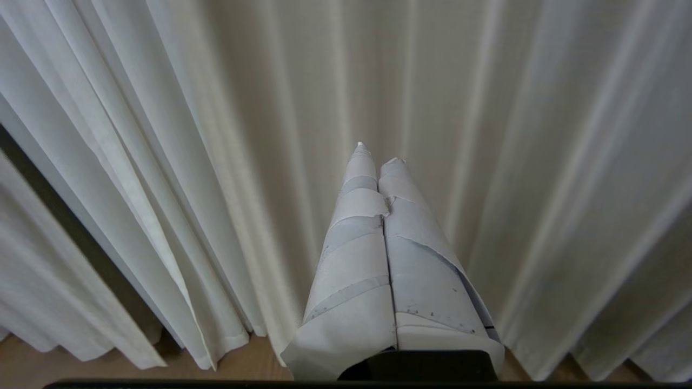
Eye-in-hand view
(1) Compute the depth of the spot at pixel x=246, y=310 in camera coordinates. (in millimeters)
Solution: Maybe 1117 millimeters.
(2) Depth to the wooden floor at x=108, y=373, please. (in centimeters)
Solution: Somewhere near 120.5 centimeters.
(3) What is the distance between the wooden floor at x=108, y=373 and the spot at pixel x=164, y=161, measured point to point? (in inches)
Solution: My estimate is 37.0 inches.
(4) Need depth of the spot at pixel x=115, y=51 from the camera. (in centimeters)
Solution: I'd say 57.2 centimeters.
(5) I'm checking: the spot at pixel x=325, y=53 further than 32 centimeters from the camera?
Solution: Yes
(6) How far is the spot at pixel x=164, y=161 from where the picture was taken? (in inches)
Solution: The spot at pixel x=164, y=161 sits about 28.7 inches away.
